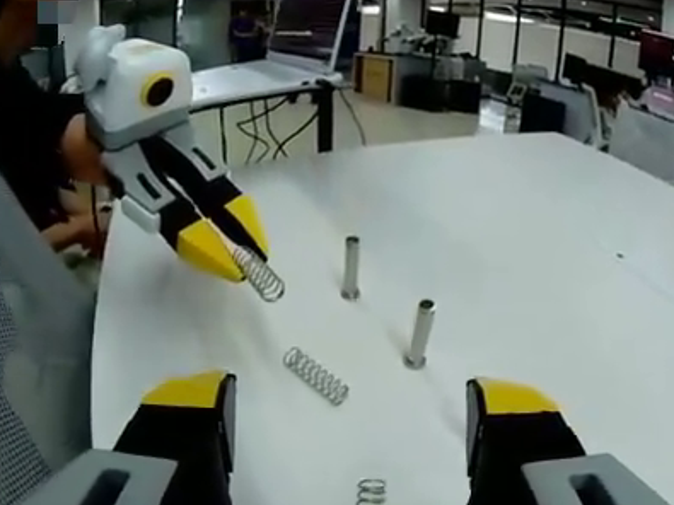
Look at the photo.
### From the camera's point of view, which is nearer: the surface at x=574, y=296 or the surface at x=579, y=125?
The surface at x=574, y=296

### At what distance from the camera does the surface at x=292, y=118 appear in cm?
351.6 centimetres

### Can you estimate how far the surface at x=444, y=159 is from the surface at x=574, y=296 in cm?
41.0 centimetres

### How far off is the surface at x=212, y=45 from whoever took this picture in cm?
470.9 centimetres

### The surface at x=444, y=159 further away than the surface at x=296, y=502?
Yep

